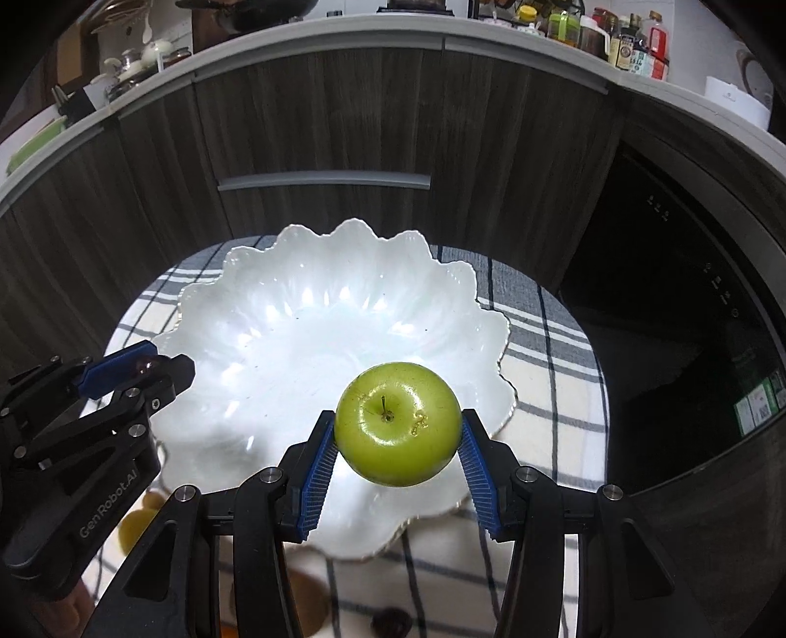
Input: Judging by the image, how wide do you think the green apple is? Use cm.
Output: 4.5 cm
Input: What's the camera depth reading for the white scalloped bowl? Use cm.
Output: 28.9 cm
Input: How much distance lies between the green apple located at column 397, row 417 and the white scalloped bowl located at column 295, row 317, point to point? Use cm.
Output: 21.9 cm
